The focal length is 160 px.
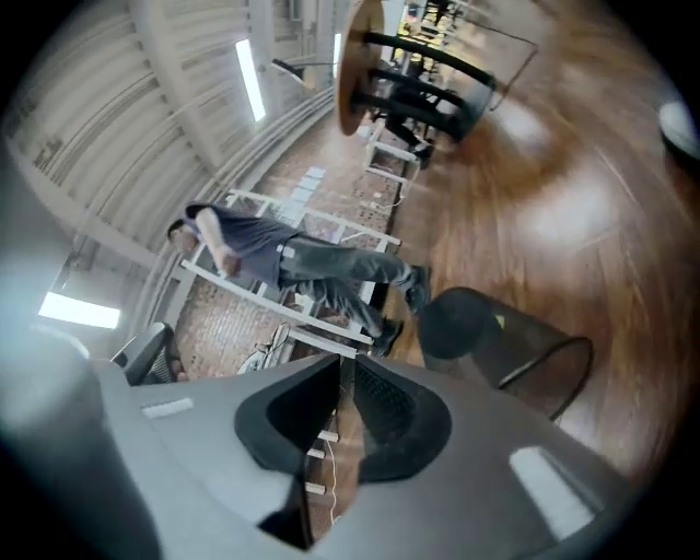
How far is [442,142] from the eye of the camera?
991mm

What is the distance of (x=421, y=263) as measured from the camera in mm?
858

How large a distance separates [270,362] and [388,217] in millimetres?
2138

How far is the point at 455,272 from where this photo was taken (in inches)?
20.75

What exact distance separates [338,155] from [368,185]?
0.861 metres

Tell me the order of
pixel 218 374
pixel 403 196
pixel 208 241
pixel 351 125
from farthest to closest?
pixel 403 196 > pixel 218 374 > pixel 351 125 > pixel 208 241

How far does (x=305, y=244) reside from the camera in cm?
68.6

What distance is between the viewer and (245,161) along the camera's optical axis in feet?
6.512

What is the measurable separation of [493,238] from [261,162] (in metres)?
3.388

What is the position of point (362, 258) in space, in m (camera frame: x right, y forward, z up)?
(0.053, 0.711, 0.085)

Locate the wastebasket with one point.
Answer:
[494, 334]

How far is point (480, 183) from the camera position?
475 mm

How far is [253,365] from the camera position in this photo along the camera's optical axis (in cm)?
112.1

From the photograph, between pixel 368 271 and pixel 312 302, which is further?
pixel 312 302

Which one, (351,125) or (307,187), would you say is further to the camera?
(307,187)

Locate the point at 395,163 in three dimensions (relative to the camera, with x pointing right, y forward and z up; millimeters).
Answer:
(764, 2431, 1947)

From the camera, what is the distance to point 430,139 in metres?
1.305

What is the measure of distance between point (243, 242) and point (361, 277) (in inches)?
22.69
